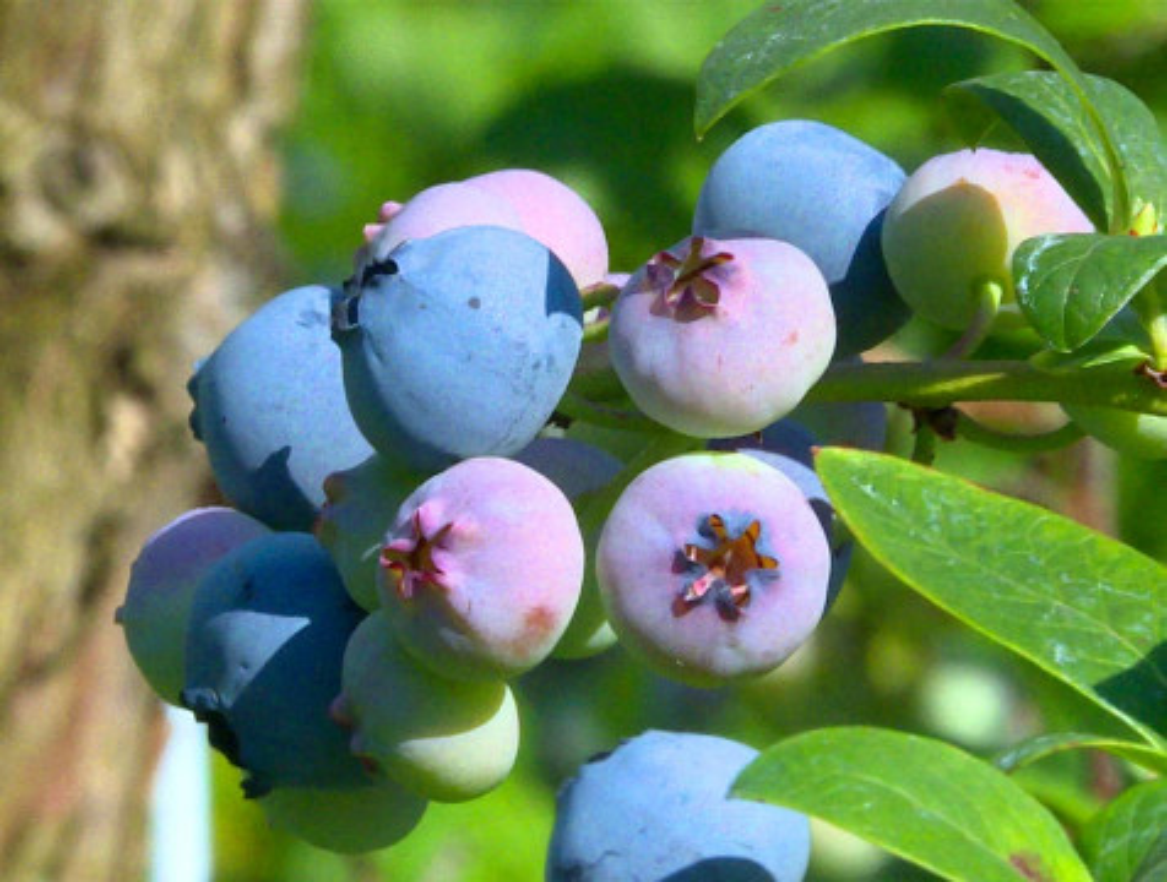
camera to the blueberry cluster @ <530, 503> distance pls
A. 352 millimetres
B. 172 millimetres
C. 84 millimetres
B
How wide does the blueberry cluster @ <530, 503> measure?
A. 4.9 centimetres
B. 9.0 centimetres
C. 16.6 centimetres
A
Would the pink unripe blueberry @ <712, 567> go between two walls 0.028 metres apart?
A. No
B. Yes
B
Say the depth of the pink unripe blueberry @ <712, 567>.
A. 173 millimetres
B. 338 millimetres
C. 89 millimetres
A
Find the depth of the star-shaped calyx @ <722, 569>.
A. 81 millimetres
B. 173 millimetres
B
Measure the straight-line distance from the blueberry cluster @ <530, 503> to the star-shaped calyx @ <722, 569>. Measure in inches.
0.5 inches
